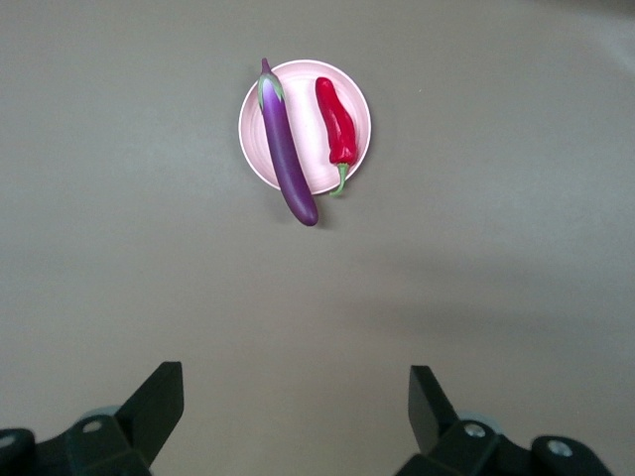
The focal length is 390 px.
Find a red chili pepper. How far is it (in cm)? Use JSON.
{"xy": [337, 124], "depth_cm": 55.8}
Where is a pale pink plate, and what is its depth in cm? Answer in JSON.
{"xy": [303, 79], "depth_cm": 58.4}
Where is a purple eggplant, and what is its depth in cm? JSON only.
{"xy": [286, 149], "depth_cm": 54.9}
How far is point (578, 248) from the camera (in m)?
0.610
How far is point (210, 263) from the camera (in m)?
0.625
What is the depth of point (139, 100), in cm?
60.2
